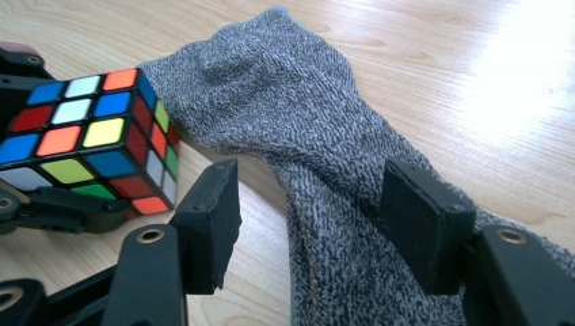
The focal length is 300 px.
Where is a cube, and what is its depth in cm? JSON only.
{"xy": [87, 136], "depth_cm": 12.6}
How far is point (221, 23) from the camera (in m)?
0.279
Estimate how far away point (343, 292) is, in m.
0.092
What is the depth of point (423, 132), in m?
0.182
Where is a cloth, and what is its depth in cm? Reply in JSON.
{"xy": [292, 102], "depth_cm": 15.4}
